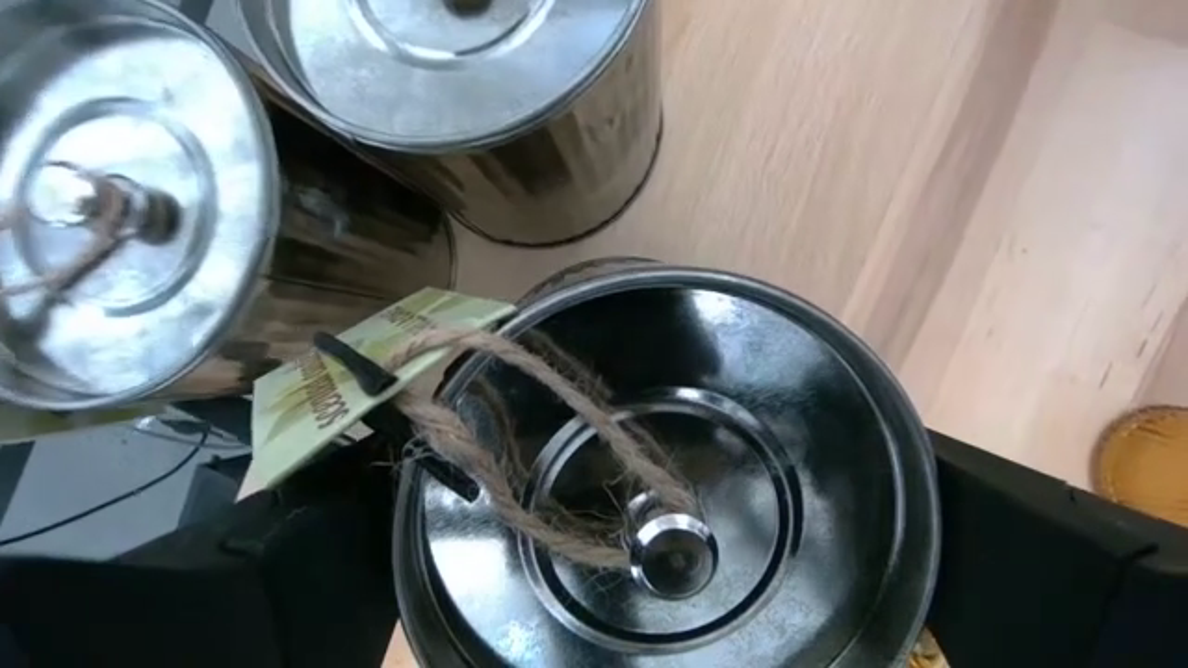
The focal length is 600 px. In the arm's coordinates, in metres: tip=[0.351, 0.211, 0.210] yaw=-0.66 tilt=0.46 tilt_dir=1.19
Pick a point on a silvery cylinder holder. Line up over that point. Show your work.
Silvery cylinder holder: pixel (661, 472)
Where the gripper would land: (654, 444)
Error right in the picture ≈ 0.003 m
Error up in the picture ≈ -0.002 m
Picture right, in the arm's axes = (cos(yaw), sin(yaw)) = (cos(-0.66), sin(-0.66)) = (0.790, -0.613)
Picture up, in the arm's axes = (-sin(yaw), cos(yaw)) = (0.613, 0.790)
Move = error right × picture right + error up × picture up = 0.003 × (0.790, -0.613) + (-0.002) × (0.613, 0.790) = (0.001, -0.003) m
Goal = tip + move = (0.351, 0.211) + (0.001, -0.003) = (0.352, 0.208) m
Distance to move = √(0.001² + (-0.003)²) = 0.003 m
Lined up to begin with (within 0.02 m)? 0.003 < 0.02, so yes
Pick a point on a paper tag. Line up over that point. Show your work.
Paper tag: pixel (335, 401)
Where the gripper would land: (654, 444)
Error right in the picture ≈ -0.040 m
Error up in the picture ≈ 0.009 m
Picture right, in the arm's axes = (cos(yaw), sin(yaw)) = (cos(-0.66), sin(-0.66)) = (0.790, -0.613)
Picture up, in the arm's axes = (-sin(yaw), cos(yaw)) = (0.613, 0.790)
Move = error right × picture right + error up × picture up = -0.040 × (0.790, -0.613) + 0.009 × (0.613, 0.790) = (-0.026, 0.032) m
Goal = tip + move = (0.351, 0.211) + (-0.026, 0.032) = (0.325, 0.243) m
Distance to move = √((-0.026)² + 0.032²) = 0.041 m
Lined up to begin with (within 0.02 m)? 0.041 ≥ 0.02, so no
